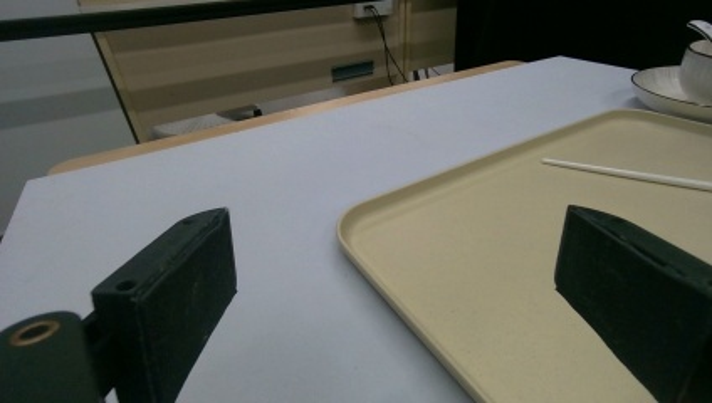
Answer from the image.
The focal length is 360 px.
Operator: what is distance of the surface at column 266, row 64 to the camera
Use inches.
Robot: About 52.8 inches.
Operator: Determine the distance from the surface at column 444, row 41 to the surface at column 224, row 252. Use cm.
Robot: About 177.6 centimetres.
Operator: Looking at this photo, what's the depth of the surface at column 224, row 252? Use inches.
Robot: About 3.4 inches.
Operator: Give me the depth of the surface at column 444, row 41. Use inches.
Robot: About 64.7 inches.
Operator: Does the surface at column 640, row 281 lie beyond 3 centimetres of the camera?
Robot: Yes.
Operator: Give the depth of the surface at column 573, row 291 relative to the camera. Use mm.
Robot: About 92 millimetres.
